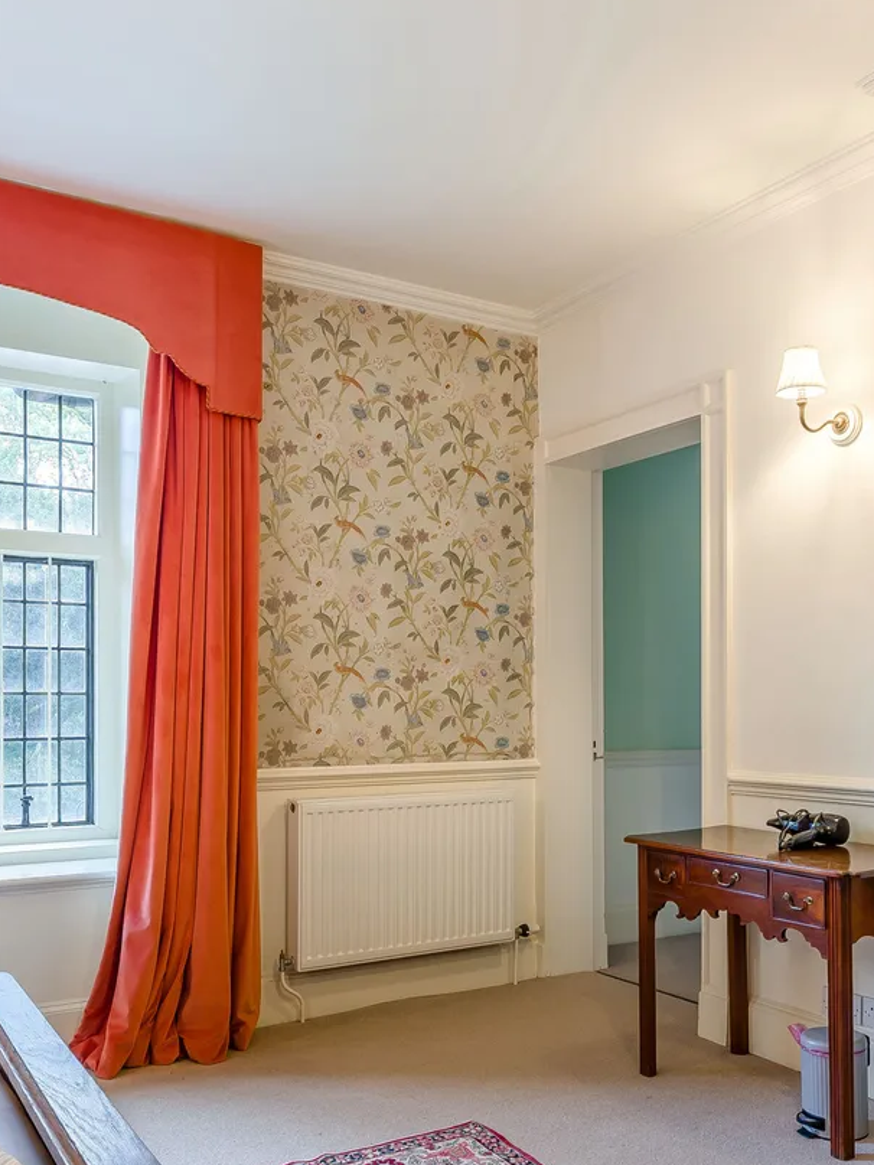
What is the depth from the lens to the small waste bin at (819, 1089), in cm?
288.9
